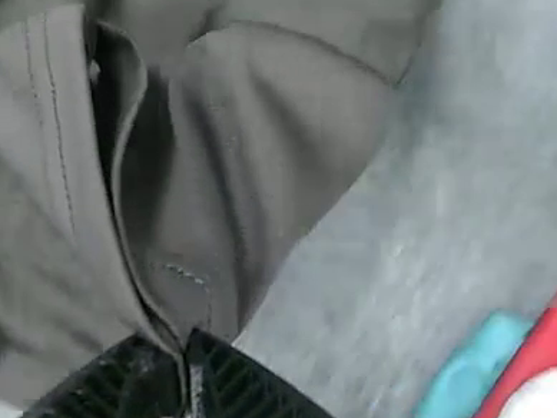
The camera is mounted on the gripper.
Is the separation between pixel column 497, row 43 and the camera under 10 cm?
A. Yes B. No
B. No
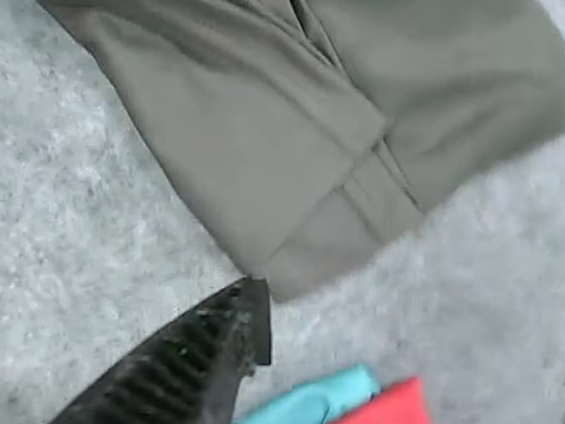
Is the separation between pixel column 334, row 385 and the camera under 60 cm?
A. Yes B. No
A. Yes
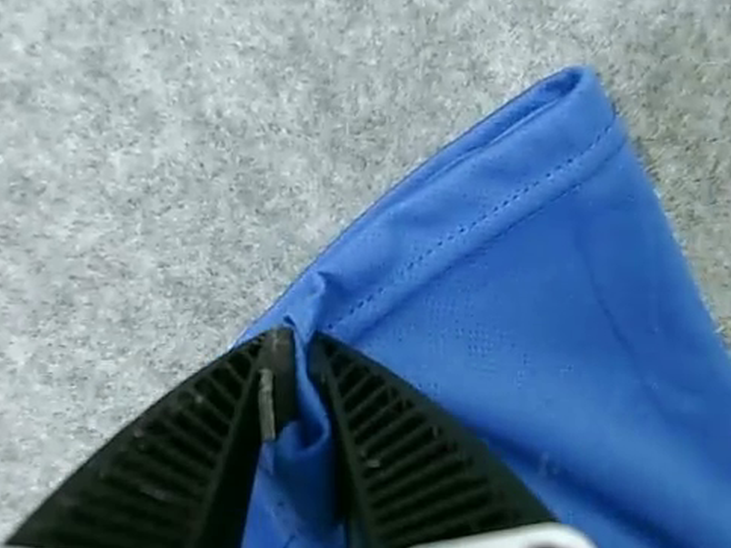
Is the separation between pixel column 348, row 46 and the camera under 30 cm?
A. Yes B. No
A. Yes
